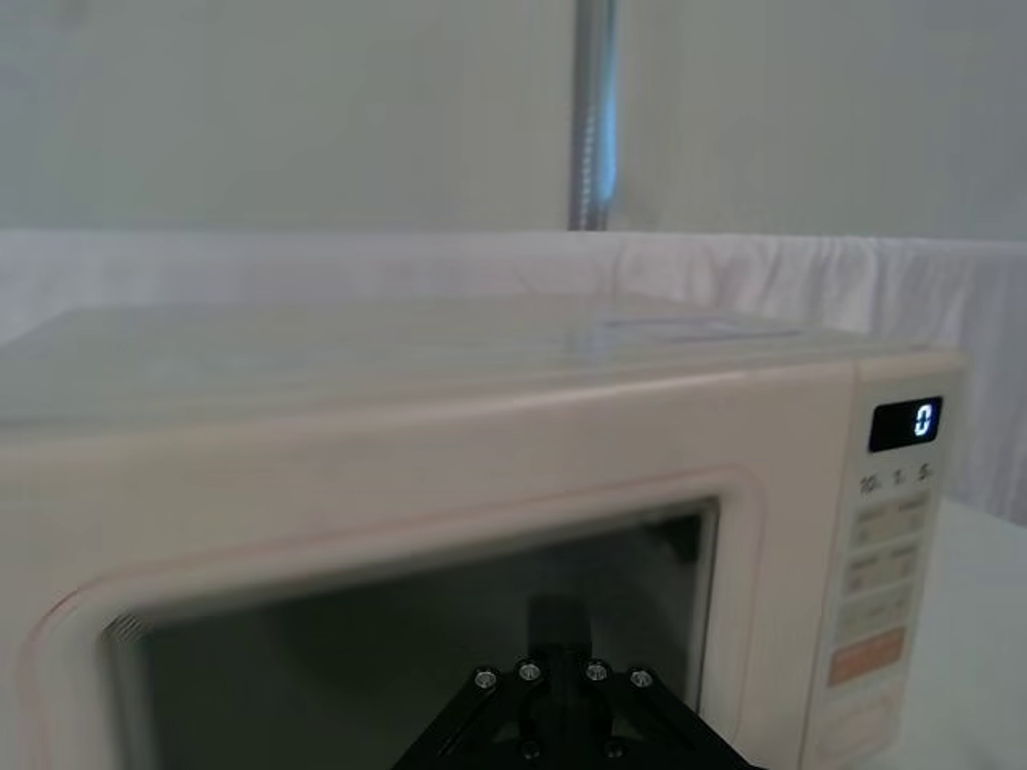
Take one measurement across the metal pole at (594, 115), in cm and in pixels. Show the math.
Physical size: about 5.8 cm
Endpoints: (573, 114), (615, 116)
Size in pixels = sqrt((615 - 573)^2 + (116 - 114)^2) = 42 px
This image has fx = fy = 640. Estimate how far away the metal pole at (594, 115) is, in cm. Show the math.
Depth = focal length * physical size / size in pixels = 640 * 5.8 / 42 = 88.4 cm
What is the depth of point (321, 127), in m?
0.712
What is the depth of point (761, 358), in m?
0.282
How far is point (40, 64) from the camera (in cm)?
60.1
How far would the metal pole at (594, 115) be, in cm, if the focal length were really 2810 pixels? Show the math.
Depth = focal length * physical size / size in pixels = 2810 * 5.8 / 42 = 388.0 cm
